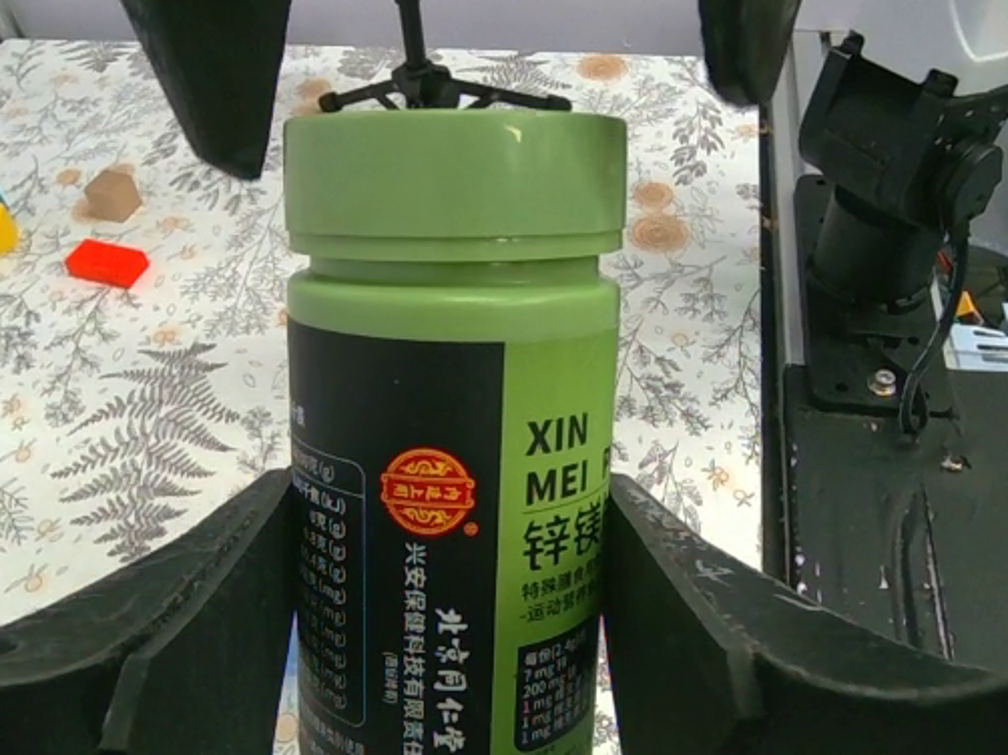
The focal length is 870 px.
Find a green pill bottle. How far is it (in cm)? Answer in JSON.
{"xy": [452, 205], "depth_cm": 10.4}
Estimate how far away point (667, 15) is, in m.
0.729
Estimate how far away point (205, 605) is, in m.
0.091
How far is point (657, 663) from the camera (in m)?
0.103
